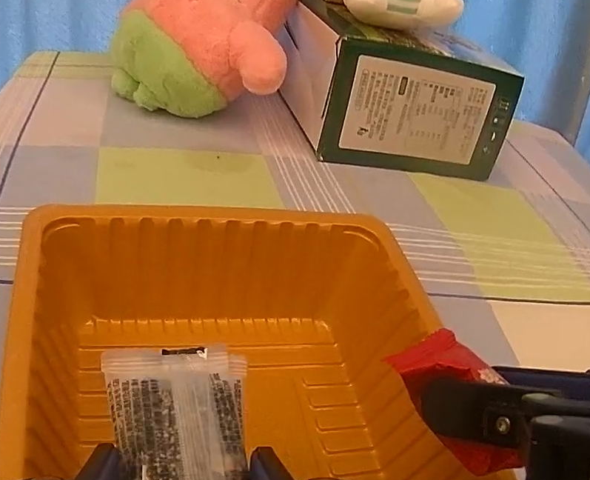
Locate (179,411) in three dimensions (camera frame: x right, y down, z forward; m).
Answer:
(-0.033, 0.049, 0.151)

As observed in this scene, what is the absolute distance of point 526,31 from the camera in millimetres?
821

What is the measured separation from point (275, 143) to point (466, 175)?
206 mm

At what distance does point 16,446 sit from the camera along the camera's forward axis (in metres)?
0.172

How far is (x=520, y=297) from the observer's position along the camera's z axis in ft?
1.436

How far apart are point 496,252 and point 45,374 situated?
1.289 ft

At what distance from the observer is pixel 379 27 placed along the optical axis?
0.500 meters

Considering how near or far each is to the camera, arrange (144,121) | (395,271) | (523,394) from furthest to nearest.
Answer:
(144,121)
(395,271)
(523,394)

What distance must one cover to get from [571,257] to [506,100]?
0.551 ft

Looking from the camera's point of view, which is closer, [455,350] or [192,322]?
[455,350]

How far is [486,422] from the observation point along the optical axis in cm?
16.3

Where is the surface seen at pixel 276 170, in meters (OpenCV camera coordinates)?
(-0.016, -0.063, 0.495)

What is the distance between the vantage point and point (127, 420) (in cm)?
14.6

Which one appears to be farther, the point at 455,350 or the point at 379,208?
the point at 379,208

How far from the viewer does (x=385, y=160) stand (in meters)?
0.542

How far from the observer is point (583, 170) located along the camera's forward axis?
2.410 ft

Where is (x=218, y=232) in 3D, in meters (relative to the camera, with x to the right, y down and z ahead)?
(-0.043, -0.004, 0.312)

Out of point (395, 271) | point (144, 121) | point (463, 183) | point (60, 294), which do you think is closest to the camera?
point (60, 294)

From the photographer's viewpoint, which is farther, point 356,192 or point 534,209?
point 534,209

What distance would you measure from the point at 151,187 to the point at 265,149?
13.0cm

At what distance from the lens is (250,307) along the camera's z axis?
33.9cm

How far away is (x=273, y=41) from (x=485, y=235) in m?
0.264

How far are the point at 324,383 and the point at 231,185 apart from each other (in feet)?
0.663
